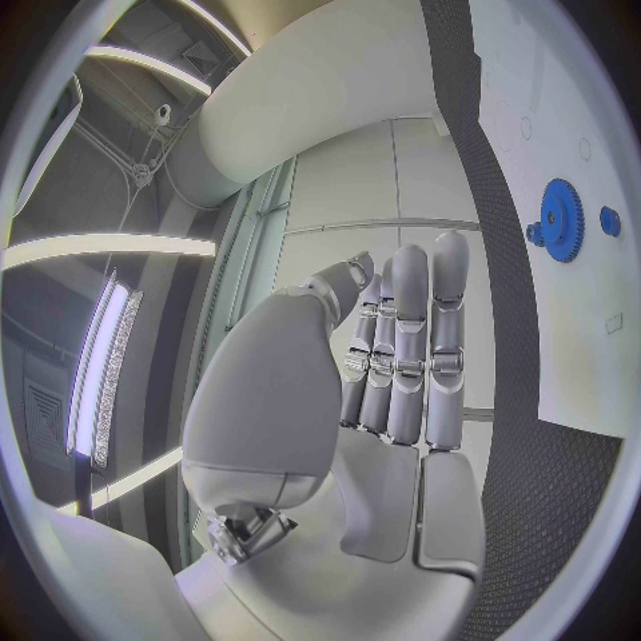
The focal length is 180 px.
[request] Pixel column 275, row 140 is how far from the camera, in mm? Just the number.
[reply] 1054
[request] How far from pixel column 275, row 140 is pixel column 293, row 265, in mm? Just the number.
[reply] 776
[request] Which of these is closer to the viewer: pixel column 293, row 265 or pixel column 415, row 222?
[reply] pixel column 415, row 222
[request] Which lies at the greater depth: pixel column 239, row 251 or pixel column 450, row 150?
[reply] pixel column 239, row 251
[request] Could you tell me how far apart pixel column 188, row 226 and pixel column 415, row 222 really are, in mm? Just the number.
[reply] 2104
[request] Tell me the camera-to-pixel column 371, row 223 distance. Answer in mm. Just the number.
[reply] 1079
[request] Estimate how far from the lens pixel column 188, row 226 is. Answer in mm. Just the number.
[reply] 1525
